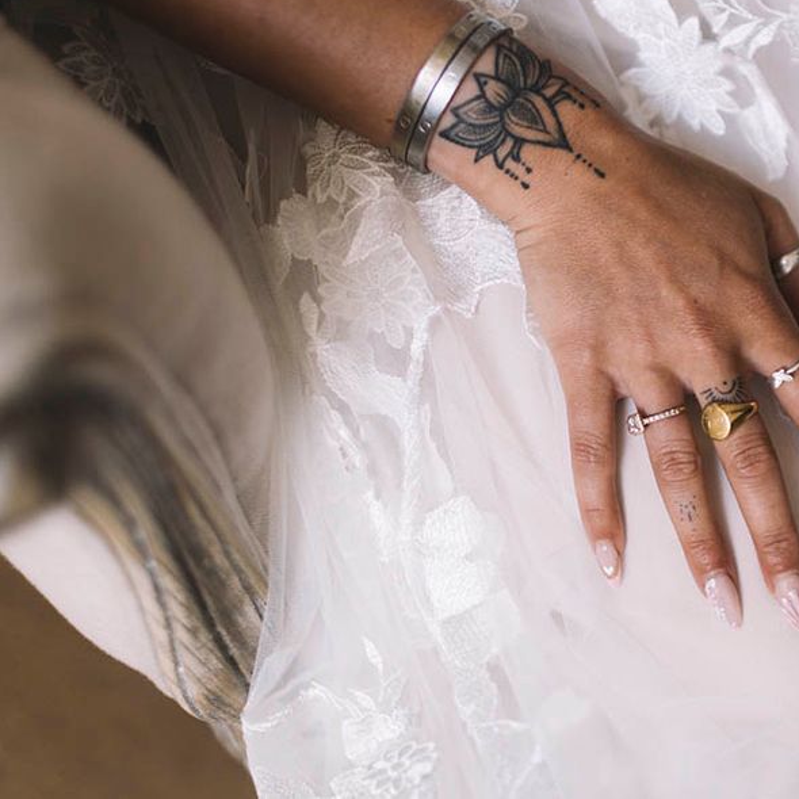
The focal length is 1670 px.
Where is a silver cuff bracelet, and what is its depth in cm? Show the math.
Location: (440, 85)
Endpoints: (397, 157), (482, 12)
Span in pixels = √((482 - 397)² + (157 - 12)²) = 168 px
True span ≈ 5.4 cm
Depth = focal length · true span / span in pixels = 1670 · 5.4 / 168 = 53.7 cm
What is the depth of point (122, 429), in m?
0.447
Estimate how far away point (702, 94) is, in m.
0.551
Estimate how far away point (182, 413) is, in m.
0.461
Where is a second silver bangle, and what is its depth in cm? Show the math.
Location: (448, 90)
Endpoints: (406, 163), (490, 18)
Span in pixels = √((490 - 406)² + (163 - 18)²) = 168 px
True span ≈ 5.3 cm
Depth = focal length · true span / span in pixels = 1670 · 5.3 / 168 = 52.7 cm
